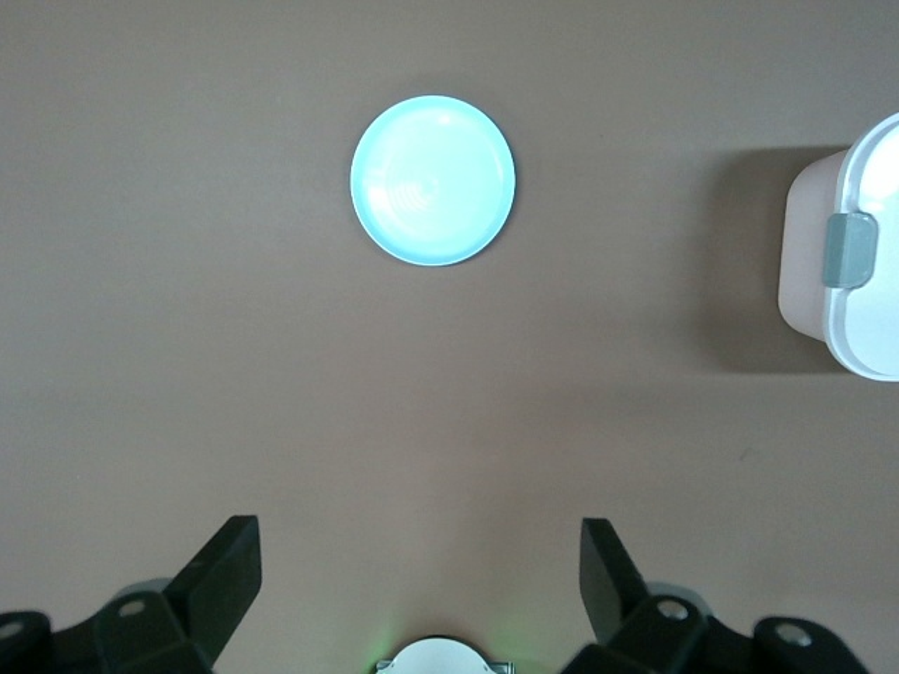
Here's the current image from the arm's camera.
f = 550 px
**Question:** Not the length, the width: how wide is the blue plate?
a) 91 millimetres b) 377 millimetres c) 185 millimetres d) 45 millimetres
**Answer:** c) 185 millimetres

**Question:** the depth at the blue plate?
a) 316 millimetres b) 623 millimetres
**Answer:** b) 623 millimetres

